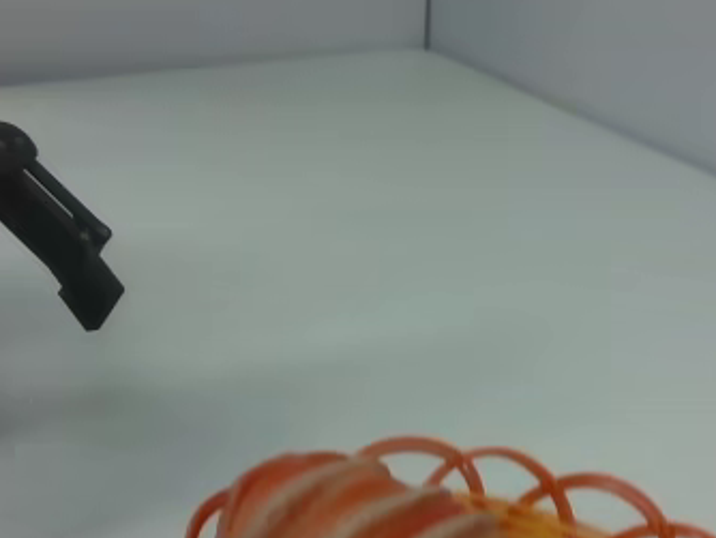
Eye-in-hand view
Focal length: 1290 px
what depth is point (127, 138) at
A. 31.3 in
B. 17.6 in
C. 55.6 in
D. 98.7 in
A.

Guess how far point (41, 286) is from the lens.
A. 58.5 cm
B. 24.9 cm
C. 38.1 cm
A.

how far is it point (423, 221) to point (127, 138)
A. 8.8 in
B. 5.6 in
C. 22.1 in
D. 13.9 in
A.

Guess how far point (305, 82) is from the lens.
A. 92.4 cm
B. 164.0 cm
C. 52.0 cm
A.

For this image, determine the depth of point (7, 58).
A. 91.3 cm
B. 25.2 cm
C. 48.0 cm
A.

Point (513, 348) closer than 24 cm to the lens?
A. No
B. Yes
A.

